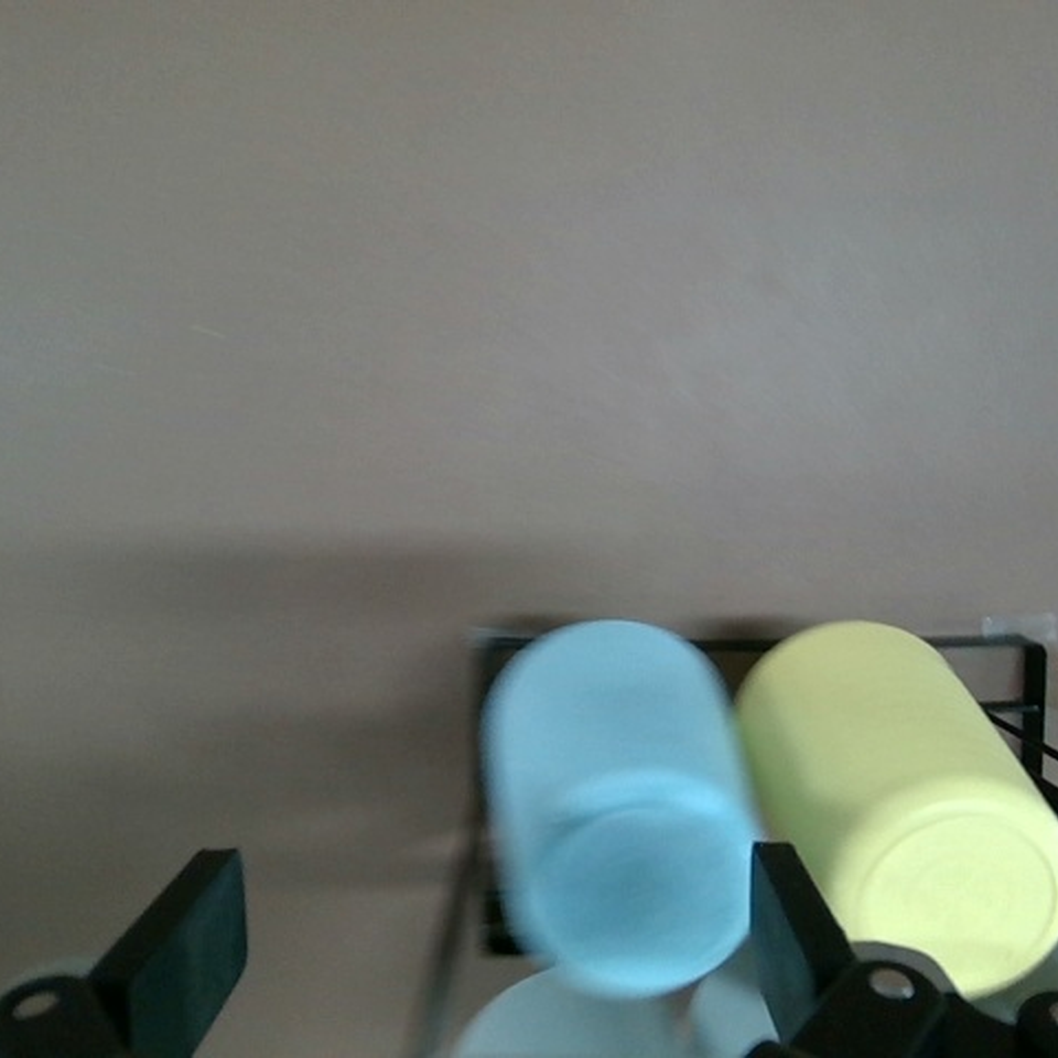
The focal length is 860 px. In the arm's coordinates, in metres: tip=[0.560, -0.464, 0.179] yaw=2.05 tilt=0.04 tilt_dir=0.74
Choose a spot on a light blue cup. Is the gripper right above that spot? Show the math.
Light blue cup: pixel (616, 818)
Going straight down, the gripper lands at: (513, 749)
Error right in the picture ≈ 0.025 m
Error up in the picture ≈ -0.005 m
Picture right, in the arm's axes = (cos(yaw), sin(yaw)) = (cos(2.05), sin(2.05)) = (-0.461, 0.887)
Picture up, in the arm's axes = (-sin(yaw), cos(yaw)) = (-0.887, -0.461)
Move = error right · picture right + error up · picture up = 0.025 · (-0.461, 0.887) + (-0.005) · (-0.887, -0.461) = (-0.007, 0.024) m
Target = tip + move = (0.560, -0.464) + (-0.007, 0.024) = (0.553, -0.440) m
Length of the move = √((-0.007)² + 0.024²) = 0.025 m
Lined up (within 0.02 m)? 0.025 ≥ 0.02, so no
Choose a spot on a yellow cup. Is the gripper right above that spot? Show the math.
Yellow cup: pixel (913, 801)
Going straight down, the gripper lands at: (513, 749)
Error right in the picture ≈ 0.086 m
Error up in the picture ≈ 0.004 m
Picture right, in the arm's axes = (cos(yaw), sin(yaw)) = (cos(2.05), sin(2.05)) = (-0.461, 0.887)
Picture up, in the arm's axes = (-sin(yaw), cos(yaw)) = (-0.887, -0.461)
Move = error right · picture right + error up · picture up = 0.086 · (-0.461, 0.887) + 0.004 · (-0.887, -0.461) = (-0.043, 0.074) m
Target = tip + move = (0.560, -0.464) + (-0.043, 0.074) = (0.517, -0.390) m
Length of the move = √((-0.043)² + 0.074²) = 0.086 m
Lined up (within 0.02 m)? 0.086 ≥ 0.02, so no
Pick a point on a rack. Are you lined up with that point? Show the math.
Rack: pixel (1017, 653)
Going straight down, the gripper lands at: (513, 749)
Error right in the picture ≈ 0.205 m
Error up in the picture ≈ -0.014 m, after correcting for the viewing angle (in raw pixels, the point is above the landing spot)
Picture right, in the arm's axes = (cos(yaw), sin(yaw)) = (cos(2.05), sin(2.05)) = (-0.461, 0.887)
Picture up, in the arm's axes = (-sin(yaw), cos(yaw)) = (-0.887, -0.461)
Move = error right · picture right + error up · picture up = 0.205 · (-0.461, 0.887) + (-0.014) · (-0.887, -0.461) = (-0.082, 0.188) m
Target = tip + move = (0.560, -0.464) + (-0.082, 0.188) = (0.478, -0.276) m
Length of the move = √((-0.082)² + 0.188²) = 0.205 m
Lined up (within 0.02 m)? 0.205 ≥ 0.02, so no
